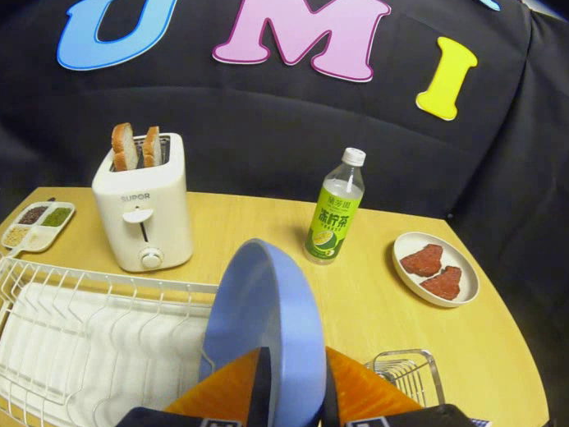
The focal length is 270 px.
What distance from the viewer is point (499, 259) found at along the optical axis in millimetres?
691

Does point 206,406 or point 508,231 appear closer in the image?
point 206,406

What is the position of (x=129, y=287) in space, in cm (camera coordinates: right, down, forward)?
(-20.1, 10.2, 29.2)

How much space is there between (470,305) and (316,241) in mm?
324

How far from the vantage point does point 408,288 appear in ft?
1.302

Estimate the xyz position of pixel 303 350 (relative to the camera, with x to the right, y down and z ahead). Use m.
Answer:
(0.007, 0.060, 0.091)

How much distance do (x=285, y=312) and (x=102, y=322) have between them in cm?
27.2

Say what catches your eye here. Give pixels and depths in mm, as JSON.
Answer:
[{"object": "dish rack", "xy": [75, 332], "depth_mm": 213}, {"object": "toaster", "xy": [144, 213], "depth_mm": 271}, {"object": "table", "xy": [371, 300], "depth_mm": 365}]

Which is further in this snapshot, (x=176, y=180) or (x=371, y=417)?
(x=176, y=180)

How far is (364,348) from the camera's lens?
0.288m

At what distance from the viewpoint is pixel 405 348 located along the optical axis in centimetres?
29.2

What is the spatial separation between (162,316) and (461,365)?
418 mm

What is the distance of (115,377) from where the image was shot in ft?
0.611

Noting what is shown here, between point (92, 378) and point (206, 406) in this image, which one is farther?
point (92, 378)

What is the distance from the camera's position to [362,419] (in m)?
0.060

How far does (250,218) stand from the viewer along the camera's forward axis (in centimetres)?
49.0

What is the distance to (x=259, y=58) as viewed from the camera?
0.436 m

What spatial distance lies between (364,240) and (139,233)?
38.7 cm
